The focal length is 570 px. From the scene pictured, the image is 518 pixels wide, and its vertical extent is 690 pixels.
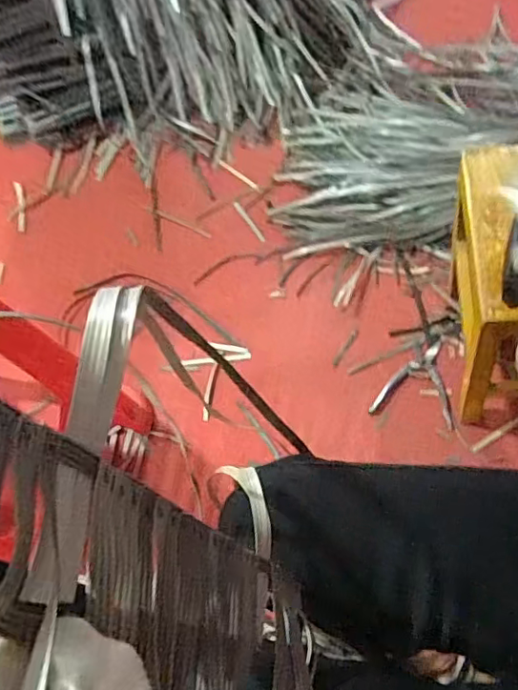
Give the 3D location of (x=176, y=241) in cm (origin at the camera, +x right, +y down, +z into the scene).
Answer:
(-13.9, -17.4, 117.9)

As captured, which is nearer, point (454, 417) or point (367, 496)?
point (367, 496)

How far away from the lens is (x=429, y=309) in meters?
0.98

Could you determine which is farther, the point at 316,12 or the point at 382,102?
the point at 316,12

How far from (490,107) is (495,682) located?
44.26 inches

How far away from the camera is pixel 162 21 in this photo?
1226 mm

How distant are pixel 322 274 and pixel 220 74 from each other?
46.4 cm

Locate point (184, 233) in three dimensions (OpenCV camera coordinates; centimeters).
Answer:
(-12.5, -19.0, 118.8)

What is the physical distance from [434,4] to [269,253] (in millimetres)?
790

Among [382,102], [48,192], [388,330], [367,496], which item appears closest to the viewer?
[367,496]

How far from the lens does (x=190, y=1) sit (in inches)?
47.35

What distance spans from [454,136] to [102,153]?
0.72 metres

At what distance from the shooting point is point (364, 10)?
1434 mm

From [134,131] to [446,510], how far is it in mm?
1153

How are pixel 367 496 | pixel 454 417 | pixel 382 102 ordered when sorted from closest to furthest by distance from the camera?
pixel 367 496, pixel 454 417, pixel 382 102

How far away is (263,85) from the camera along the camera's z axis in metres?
1.25

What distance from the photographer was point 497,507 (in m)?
0.38

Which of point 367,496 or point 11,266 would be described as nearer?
point 367,496

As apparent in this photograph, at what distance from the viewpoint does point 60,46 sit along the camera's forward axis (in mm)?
1251

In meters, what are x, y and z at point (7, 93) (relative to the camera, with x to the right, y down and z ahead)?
(-0.459, -0.449, 1.328)

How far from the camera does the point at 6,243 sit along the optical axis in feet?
4.15

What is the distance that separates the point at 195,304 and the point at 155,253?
0.486ft

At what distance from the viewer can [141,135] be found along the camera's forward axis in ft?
4.39
